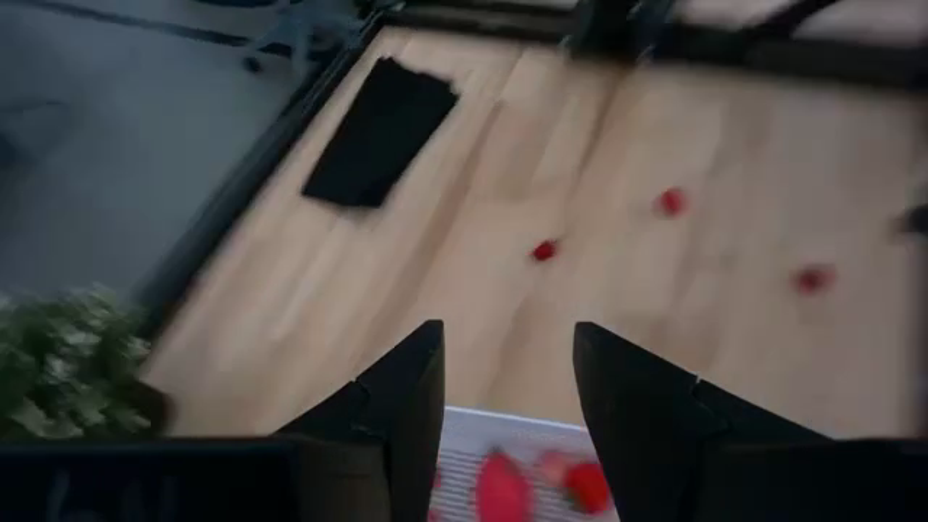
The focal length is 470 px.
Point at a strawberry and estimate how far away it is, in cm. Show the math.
Position in the image: (503, 486)
Edge pixels: (476, 485), (529, 485)
Size in the image = 529 − 476 = 53 px
Physical size ≈ 4.4 cm
Depth = focal length × physical size ÷ size in the image = 470 × 4.4 ÷ 53 = 39.0 cm
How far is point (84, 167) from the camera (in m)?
2.05
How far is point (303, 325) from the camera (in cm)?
52.0
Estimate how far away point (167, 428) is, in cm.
48.6
